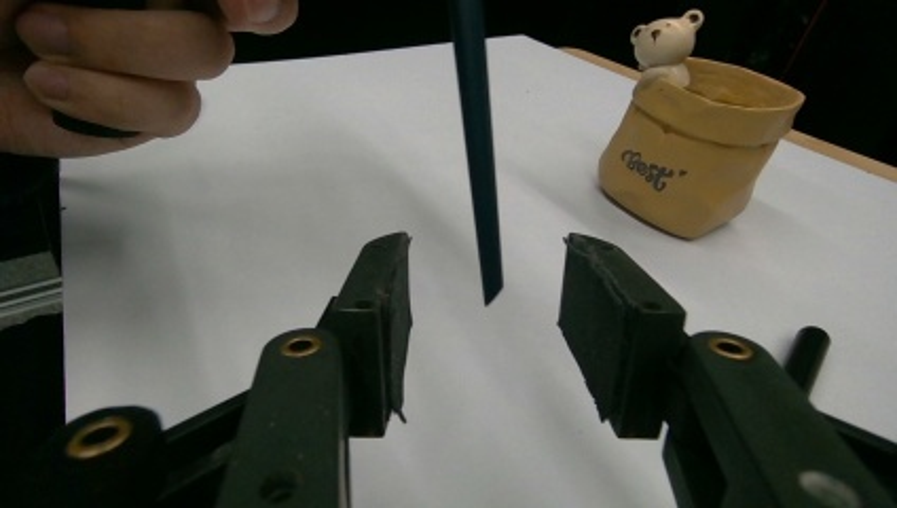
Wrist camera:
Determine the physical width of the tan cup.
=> 75mm
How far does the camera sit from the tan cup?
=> 232mm
